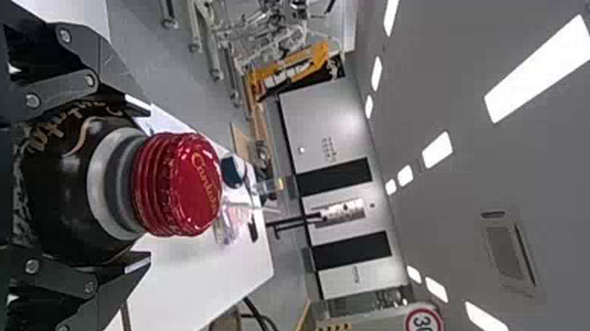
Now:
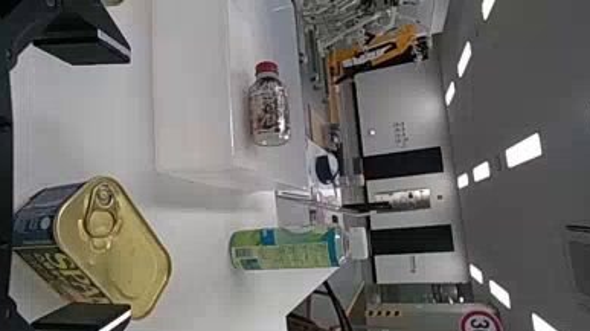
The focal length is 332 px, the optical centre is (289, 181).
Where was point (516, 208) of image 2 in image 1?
[439, 205]
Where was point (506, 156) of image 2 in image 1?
[424, 157]
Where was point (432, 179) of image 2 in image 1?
[363, 189]
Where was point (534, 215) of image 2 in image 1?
[455, 209]
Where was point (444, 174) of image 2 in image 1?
[373, 183]
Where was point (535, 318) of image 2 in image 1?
[469, 306]
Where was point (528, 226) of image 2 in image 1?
[451, 220]
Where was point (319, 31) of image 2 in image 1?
[234, 49]
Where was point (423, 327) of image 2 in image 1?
out of view
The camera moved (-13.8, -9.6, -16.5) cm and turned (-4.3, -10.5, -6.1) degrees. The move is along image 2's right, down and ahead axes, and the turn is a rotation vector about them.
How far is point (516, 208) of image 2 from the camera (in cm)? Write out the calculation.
Match in image 1: (439, 205)
Lens distortion: small
Corrected for the turn = (439, 205) rotated by (4.3, 10.5, 6.1) degrees = (516, 202)
Parallax in y = 202 − 208 = -6 px, too small to triangulate
Estimated depth ≈ 463.3 cm
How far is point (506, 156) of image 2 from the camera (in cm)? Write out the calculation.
Match in image 1: (424, 157)
Lens distortion: small
Corrected for the turn = (424, 157) rotated by (4.3, 10.5, 6.1) degrees = (506, 148)
Parallax in y = 148 − 156 = -8 px, too small to triangulate
Estimated depth ≈ 474.2 cm
